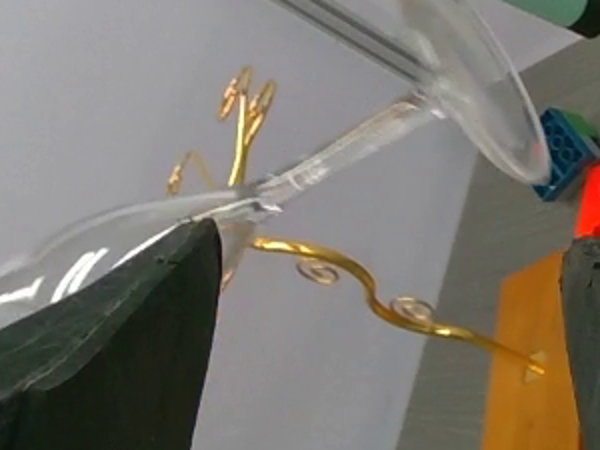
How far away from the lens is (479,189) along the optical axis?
0.986 metres

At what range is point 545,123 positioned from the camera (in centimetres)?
79.2

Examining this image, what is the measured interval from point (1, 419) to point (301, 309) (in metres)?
0.914

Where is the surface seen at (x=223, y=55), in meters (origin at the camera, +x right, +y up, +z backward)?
(-0.086, 0.198, -1.006)

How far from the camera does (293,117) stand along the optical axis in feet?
3.380

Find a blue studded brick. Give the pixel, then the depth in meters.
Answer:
[567,151], 0.774 meters

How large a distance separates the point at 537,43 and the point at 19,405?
97.7cm

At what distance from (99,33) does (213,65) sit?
129 mm

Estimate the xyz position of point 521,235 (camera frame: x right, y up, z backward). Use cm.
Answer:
(22.5, -1.0, -86.1)

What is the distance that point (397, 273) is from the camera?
105.0 centimetres

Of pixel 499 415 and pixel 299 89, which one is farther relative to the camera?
pixel 299 89

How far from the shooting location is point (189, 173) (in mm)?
960

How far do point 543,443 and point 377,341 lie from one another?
36.7cm

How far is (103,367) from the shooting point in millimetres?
97

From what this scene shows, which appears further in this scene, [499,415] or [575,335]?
[499,415]

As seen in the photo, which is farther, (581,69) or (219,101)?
(219,101)

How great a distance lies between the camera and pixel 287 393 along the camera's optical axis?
3.158ft

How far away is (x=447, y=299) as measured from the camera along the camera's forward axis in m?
0.944
